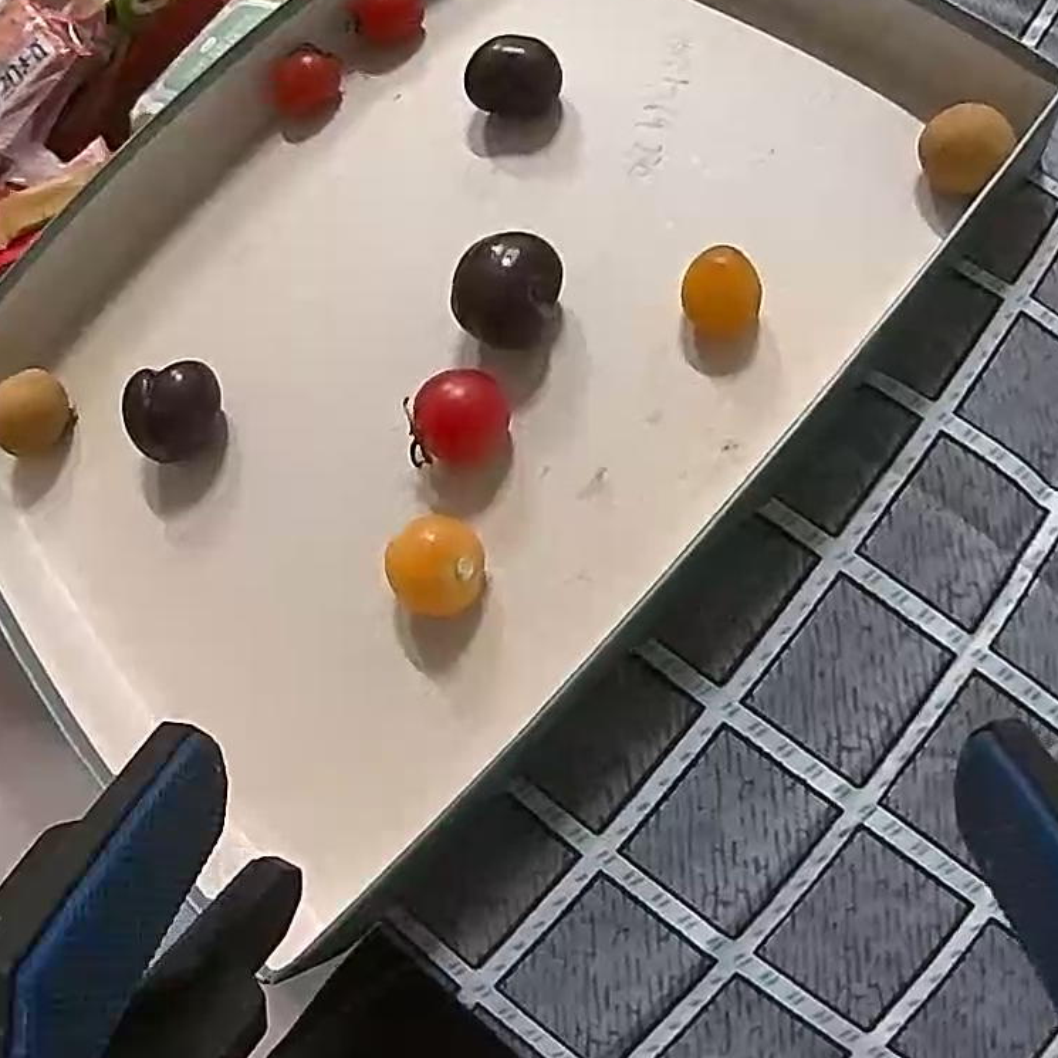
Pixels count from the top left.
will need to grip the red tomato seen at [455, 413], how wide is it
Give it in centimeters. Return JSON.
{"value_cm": 2.3}
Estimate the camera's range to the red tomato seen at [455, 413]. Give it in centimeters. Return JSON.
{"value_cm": 19.5}
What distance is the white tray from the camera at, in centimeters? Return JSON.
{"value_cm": 23.6}
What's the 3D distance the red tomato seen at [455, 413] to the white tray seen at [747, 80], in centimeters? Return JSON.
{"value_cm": 13.5}
